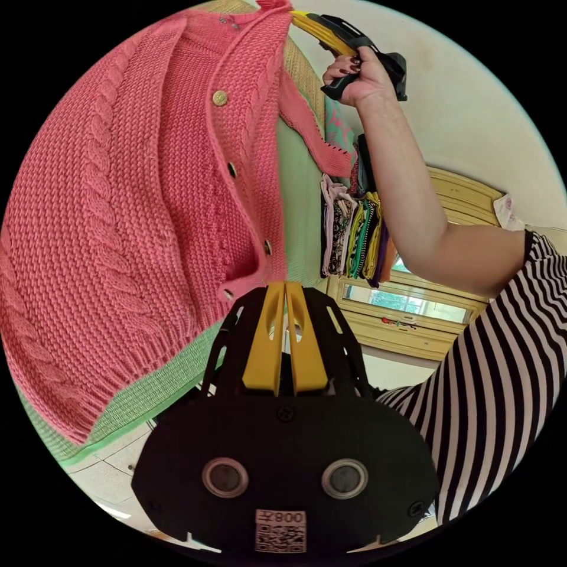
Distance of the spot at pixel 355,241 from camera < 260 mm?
no

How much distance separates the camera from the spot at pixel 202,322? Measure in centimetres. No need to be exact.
18 cm

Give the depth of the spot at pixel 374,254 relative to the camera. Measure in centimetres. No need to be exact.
52 cm

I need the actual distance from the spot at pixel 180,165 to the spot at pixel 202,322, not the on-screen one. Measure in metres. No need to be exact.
0.17 m

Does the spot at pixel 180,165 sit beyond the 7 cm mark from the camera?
yes

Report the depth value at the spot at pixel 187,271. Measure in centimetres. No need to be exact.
15 cm

